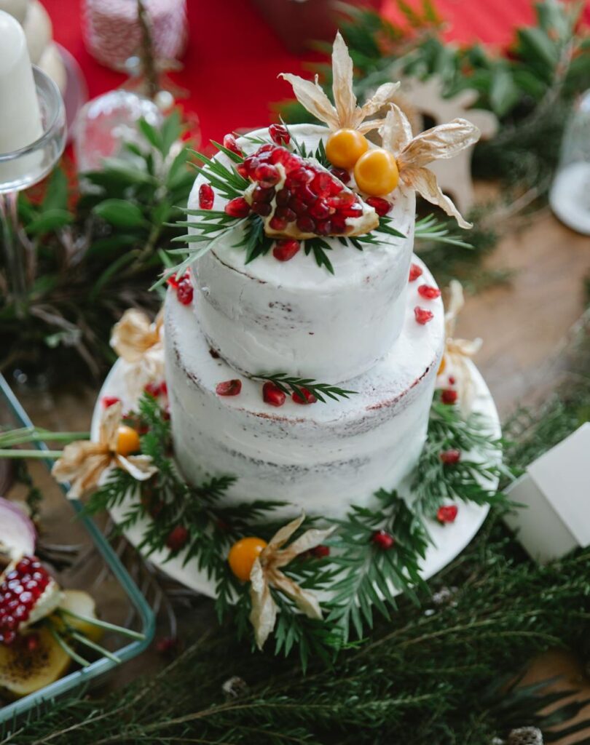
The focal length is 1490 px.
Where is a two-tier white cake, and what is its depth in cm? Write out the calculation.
Location: (305, 345)
Edges: (263, 498), (326, 131)
Size in pixels = √((326 − 263)² + (498 − 131)²) = 372 px
Actual size ≈ 18.0 cm
Distance from the camera = focal length × actual size / size in pixels = 1490 × 18.0 / 372 = 72.1 cm
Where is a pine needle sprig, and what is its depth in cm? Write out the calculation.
Location: (306, 383)
Edges: (253, 375), (355, 395)
Size in pixels = √((355 − 253)² + (395 − 375)²) = 104 px
Actual size ≈ 4.9 cm
Distance from the camera = focal length × actual size / size in pixels = 1490 × 4.9 / 104 = 70.2 cm
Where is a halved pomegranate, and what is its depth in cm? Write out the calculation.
Location: (302, 196)
Edges: (242, 168), (372, 229)
Size in pixels = √((372 − 242)² + (229 − 168)²) = 144 px
Actual size ≈ 6.3 cm
Distance from the camera = focal length × actual size / size in pixels = 1490 × 6.3 / 144 = 65.2 cm
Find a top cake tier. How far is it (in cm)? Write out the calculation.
Location: (306, 297)
Edges: (198, 314), (406, 279)
Size in pixels = √((406 − 198)² + (314 − 279)²) = 211 px
Actual size ≈ 9.7 cm
Distance from the camera = focal length × actual size / size in pixels = 1490 × 9.7 / 211 = 68.5 cm
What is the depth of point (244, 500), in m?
0.774
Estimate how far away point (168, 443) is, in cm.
82.1
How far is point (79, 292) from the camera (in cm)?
95.0
